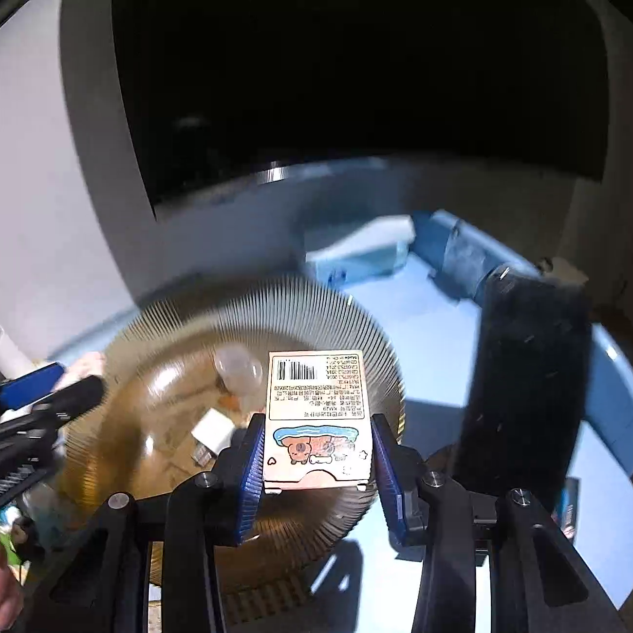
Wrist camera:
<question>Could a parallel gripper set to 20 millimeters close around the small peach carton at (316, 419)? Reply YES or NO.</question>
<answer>NO</answer>
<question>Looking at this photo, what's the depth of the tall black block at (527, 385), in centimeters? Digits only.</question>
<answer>12.7</answer>
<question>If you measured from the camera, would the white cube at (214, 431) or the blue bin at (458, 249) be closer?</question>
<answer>white cube</answer>
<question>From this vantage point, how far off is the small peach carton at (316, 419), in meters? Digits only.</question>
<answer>0.107</answer>
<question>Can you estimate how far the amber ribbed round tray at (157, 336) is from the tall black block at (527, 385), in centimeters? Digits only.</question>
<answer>30.5</answer>
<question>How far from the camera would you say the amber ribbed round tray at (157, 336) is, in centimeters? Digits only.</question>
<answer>27.1</answer>
